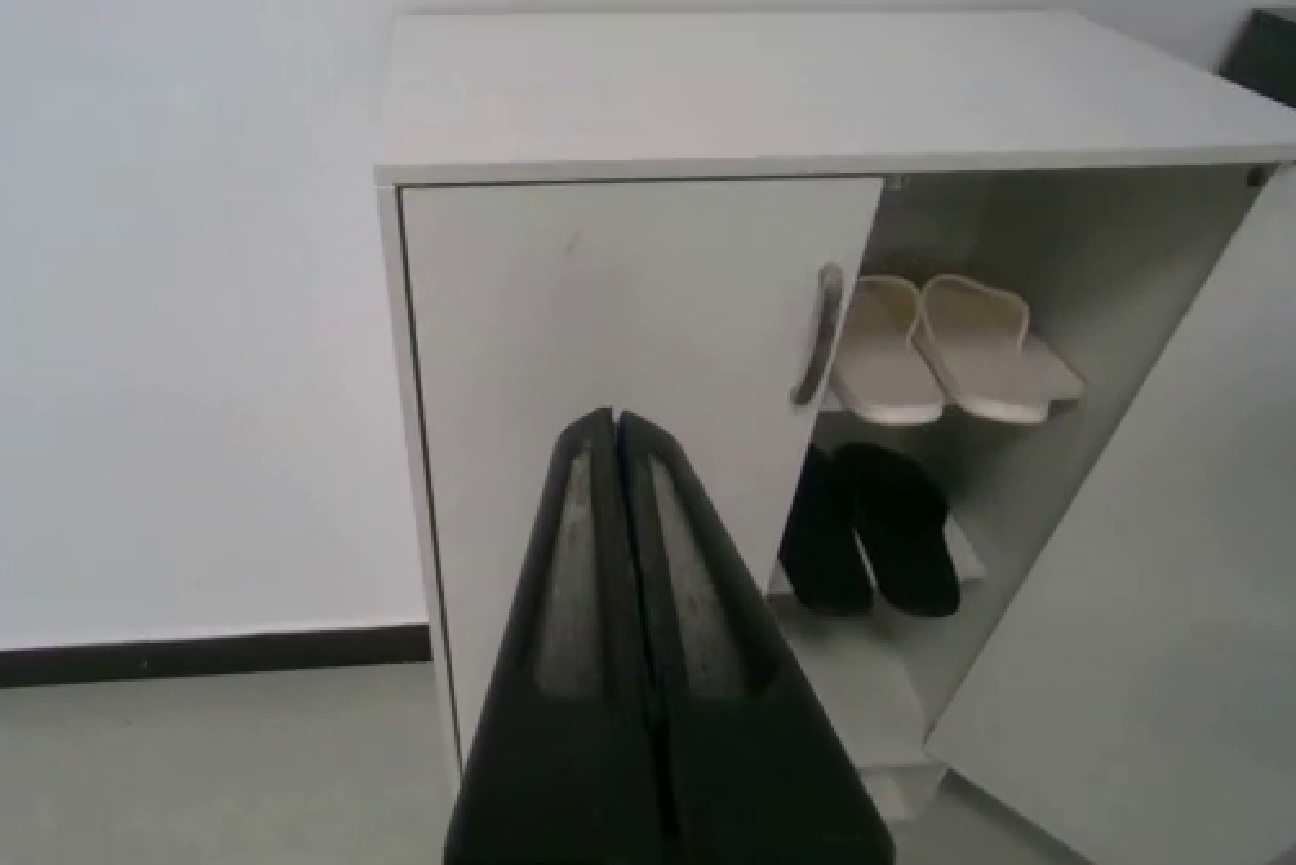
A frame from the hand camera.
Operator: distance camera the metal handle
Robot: 46.7 centimeters
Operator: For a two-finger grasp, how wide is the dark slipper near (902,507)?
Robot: 8.1 centimeters
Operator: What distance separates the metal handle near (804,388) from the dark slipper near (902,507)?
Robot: 34.1 centimeters
